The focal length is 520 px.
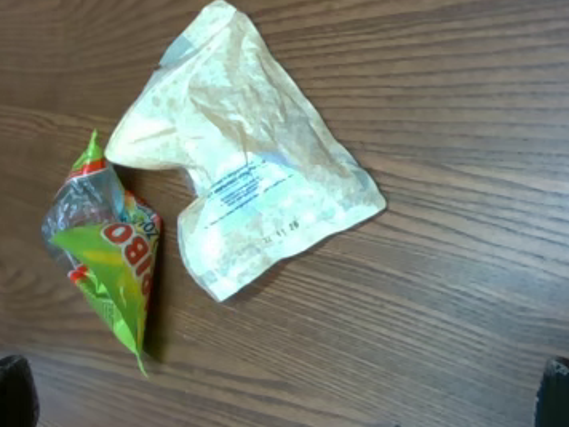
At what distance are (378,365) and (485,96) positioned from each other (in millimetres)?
177

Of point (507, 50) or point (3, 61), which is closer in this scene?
point (507, 50)

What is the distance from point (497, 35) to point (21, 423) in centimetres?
31.2

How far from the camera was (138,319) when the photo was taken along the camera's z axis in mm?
403

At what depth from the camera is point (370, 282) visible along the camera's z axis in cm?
33.4

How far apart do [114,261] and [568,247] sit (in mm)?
301

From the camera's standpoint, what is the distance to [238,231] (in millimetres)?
340

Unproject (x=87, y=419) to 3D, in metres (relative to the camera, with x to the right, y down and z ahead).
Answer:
(-0.172, 0.179, 0.455)

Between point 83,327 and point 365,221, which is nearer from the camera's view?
point 365,221

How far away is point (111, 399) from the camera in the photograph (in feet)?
1.45

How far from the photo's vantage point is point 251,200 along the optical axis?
1.103 ft

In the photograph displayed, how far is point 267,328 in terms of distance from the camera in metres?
0.37

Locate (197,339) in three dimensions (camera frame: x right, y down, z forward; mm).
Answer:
(-67, 97, 401)

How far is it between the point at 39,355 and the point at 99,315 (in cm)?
12.5

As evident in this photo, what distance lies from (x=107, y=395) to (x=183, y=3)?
1.123 feet

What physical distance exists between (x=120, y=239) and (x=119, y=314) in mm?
59

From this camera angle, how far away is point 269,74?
0.37m

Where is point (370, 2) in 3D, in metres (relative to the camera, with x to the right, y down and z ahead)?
(0.059, -0.146, 0.351)

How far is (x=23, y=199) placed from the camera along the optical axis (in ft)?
1.75

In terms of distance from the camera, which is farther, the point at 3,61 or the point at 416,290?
the point at 3,61

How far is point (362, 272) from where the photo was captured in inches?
13.29

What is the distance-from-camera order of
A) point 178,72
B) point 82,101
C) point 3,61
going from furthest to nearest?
1. point 3,61
2. point 82,101
3. point 178,72

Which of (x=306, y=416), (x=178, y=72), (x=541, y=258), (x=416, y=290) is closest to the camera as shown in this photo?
(x=541, y=258)
